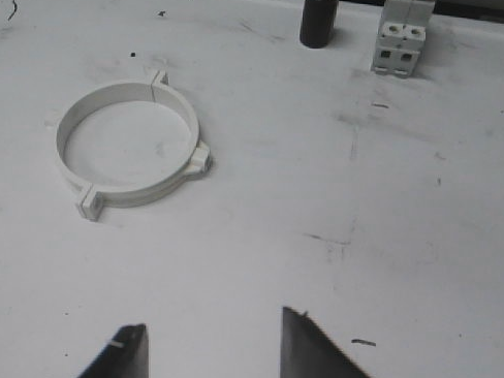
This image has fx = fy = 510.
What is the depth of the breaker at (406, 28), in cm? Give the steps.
Physical size ≈ 3.8 cm
Edge pixels: (381, 22), (425, 34)
Size in the image = √((425 - 381)² + (34 - 22)²) = 46 px
Depth = focal length × physical size / size in the image = 510 × 3.8 / 46 = 42.1 cm
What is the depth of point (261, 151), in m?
0.423
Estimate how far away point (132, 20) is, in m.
0.518
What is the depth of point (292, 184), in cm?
40.4
